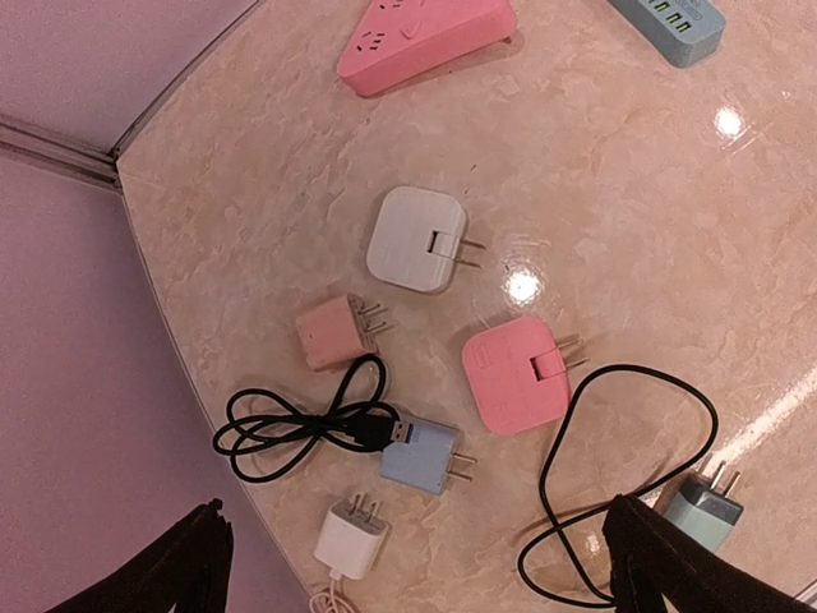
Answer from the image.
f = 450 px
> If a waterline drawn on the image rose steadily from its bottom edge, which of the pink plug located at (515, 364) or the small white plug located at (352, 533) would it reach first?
The small white plug.
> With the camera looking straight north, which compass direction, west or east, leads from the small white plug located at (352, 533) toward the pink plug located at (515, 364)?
East.
